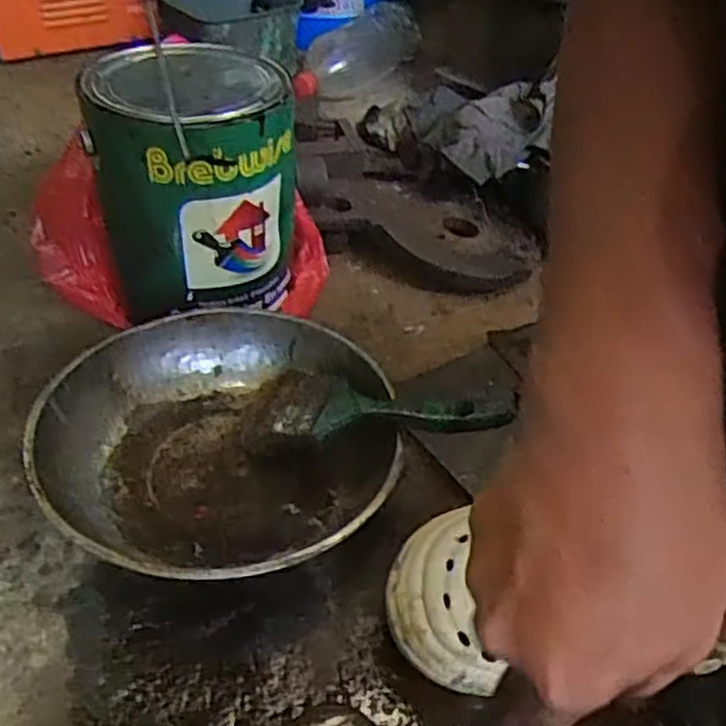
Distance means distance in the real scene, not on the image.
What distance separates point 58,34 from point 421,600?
1.26 metres

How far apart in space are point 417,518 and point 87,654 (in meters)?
0.23

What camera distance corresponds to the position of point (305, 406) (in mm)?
558

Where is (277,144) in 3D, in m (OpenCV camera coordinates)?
(-0.068, -0.174, 0.589)

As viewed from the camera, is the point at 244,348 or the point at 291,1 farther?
the point at 291,1

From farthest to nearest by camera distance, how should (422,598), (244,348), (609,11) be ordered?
(244,348)
(422,598)
(609,11)

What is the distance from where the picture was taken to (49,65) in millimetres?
1282

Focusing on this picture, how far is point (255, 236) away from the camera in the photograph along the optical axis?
61.9 centimetres

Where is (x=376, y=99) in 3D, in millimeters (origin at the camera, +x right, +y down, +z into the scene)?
(23, -437, 1224)

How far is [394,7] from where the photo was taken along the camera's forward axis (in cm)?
125.7

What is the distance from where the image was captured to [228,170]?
56.6cm

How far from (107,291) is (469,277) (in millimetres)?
354

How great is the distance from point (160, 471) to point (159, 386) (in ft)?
0.27

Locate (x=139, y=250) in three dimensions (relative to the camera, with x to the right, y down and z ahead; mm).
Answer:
(-197, -99, 650)

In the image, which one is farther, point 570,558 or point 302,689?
point 302,689

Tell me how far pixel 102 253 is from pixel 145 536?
0.971ft

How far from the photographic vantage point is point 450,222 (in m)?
0.81

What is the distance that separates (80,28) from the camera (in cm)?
129.6

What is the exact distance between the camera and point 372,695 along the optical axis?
1.415 feet

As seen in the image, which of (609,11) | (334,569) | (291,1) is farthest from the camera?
(291,1)

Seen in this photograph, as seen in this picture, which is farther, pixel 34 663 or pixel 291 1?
pixel 291 1

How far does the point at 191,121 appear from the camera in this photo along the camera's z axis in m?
0.54

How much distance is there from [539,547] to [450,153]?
63.6cm
